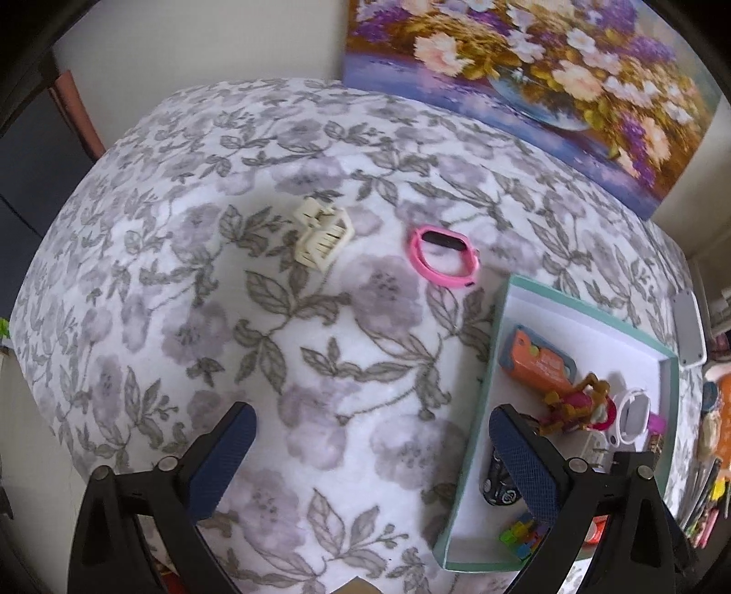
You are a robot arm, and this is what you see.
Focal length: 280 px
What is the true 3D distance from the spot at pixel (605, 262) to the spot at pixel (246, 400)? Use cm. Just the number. 41.2
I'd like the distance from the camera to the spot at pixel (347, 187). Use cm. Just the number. 26.2
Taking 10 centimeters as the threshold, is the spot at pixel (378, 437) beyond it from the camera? yes
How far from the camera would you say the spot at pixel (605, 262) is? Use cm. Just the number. 25.2
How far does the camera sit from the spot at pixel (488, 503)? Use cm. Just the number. 16.9
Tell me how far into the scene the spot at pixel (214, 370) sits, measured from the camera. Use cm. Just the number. 19.7
